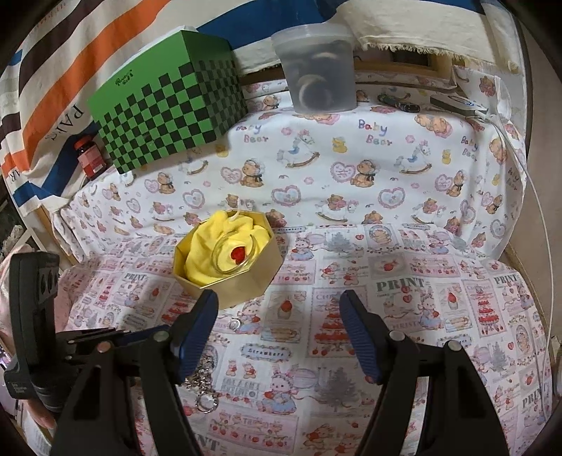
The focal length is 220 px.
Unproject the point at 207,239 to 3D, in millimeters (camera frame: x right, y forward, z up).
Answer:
(-94, 269, -4)

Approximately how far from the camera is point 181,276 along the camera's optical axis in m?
0.22

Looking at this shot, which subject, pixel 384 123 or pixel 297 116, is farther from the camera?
pixel 297 116

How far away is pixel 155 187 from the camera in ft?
0.90

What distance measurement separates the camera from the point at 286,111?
9.14 inches

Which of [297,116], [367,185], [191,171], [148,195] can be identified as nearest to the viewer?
[297,116]

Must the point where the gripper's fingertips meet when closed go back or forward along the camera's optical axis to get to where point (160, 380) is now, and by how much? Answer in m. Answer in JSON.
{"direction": "back", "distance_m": 0.081}

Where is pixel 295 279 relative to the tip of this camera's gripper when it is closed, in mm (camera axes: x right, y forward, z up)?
(16, 95, -9)

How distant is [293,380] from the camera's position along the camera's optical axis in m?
0.14

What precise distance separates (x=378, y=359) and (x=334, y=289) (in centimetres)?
14.2

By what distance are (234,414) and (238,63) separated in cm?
40.9

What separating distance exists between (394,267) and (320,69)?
0.723 ft

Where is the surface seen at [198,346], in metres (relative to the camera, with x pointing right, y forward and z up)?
(-0.034, 0.077, -0.046)

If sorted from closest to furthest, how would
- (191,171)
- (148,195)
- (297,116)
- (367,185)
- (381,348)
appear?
(381,348), (297,116), (367,185), (191,171), (148,195)

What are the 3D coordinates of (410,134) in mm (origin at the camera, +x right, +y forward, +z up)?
(135, 174, 105)

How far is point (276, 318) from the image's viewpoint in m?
0.19

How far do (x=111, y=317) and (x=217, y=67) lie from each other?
1.156 feet

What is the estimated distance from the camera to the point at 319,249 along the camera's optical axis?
0.822 ft

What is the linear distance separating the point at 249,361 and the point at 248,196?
0.19 meters

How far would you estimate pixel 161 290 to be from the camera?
245 mm

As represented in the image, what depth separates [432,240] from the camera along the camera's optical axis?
0.22 m

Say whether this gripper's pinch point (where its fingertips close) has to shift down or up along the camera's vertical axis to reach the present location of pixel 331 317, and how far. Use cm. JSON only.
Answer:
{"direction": "down", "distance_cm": 3.7}

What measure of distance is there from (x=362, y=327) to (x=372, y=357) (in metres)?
0.02

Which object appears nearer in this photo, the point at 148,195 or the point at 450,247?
the point at 450,247

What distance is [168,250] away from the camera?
30.2 cm

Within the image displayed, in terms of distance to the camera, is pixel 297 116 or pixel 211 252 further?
pixel 211 252

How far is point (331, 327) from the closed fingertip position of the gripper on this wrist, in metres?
0.08
